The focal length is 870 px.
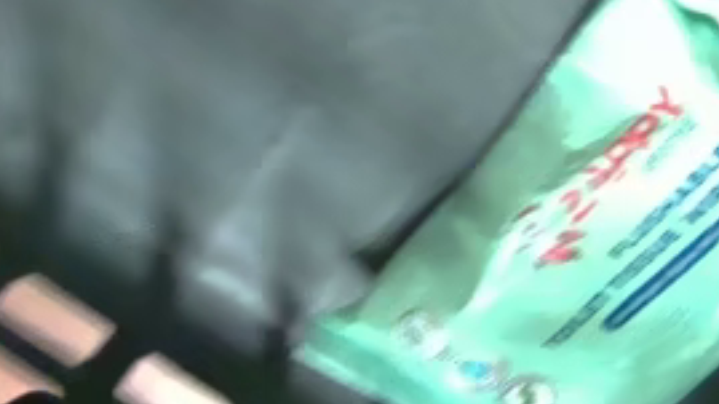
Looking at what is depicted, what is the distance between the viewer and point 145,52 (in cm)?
20.7

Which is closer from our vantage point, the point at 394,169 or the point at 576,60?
the point at 576,60

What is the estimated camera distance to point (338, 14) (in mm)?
192

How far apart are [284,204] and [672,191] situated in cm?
9.4

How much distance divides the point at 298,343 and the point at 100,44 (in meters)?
0.09

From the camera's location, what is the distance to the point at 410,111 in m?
0.20

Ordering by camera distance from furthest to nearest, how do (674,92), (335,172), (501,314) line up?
(335,172), (501,314), (674,92)

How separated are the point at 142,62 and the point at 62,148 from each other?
0.110 ft

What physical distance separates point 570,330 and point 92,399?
109 millimetres

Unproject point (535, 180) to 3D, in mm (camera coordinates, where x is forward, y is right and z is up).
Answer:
(176, 36, 4)

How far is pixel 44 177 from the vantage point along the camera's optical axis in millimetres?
226

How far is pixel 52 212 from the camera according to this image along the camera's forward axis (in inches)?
8.95

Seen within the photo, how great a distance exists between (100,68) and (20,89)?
0.074ft

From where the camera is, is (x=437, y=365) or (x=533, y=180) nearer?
(x=533, y=180)

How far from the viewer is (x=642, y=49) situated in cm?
16.6

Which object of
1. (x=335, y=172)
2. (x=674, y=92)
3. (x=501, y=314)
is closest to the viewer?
(x=674, y=92)

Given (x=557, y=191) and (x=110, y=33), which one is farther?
(x=110, y=33)

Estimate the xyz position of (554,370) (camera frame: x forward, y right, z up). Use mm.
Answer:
(196, 45, -38)

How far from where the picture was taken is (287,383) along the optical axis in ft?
0.76

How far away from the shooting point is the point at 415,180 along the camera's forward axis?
0.20 meters

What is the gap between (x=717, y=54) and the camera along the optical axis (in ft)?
0.53

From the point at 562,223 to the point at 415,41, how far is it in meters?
0.05

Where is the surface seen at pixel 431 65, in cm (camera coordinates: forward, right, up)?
(19.2, 1.6, 3.0)
